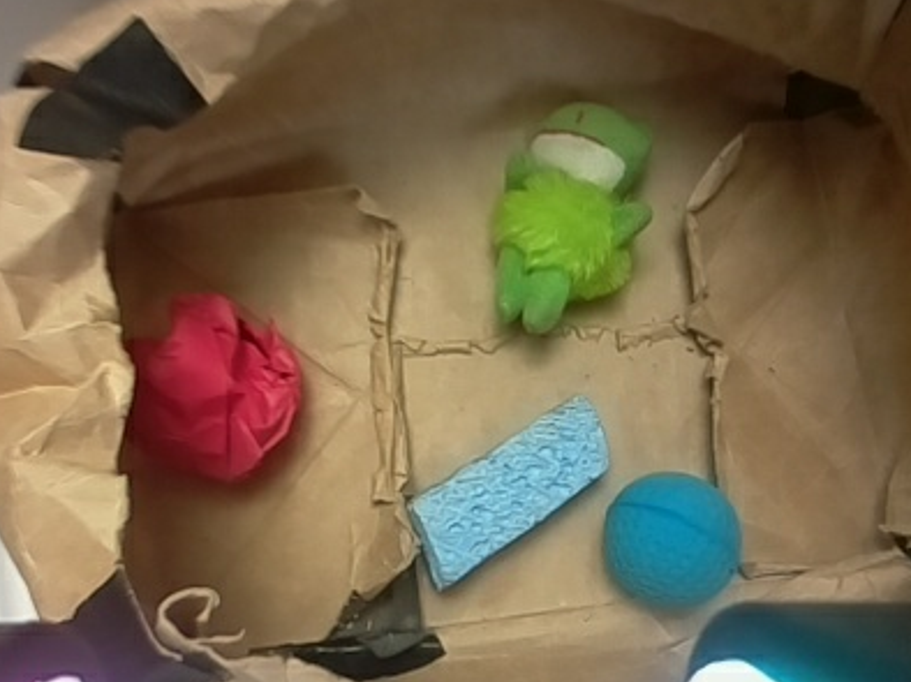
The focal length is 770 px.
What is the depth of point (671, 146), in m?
0.259
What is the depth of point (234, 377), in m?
0.224
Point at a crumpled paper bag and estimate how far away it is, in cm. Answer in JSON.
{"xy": [65, 301], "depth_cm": 16.2}
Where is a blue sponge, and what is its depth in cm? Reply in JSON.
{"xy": [512, 493], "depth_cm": 23.5}
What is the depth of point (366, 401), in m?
0.257
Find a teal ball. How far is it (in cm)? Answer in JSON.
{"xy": [671, 539], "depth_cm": 22.0}
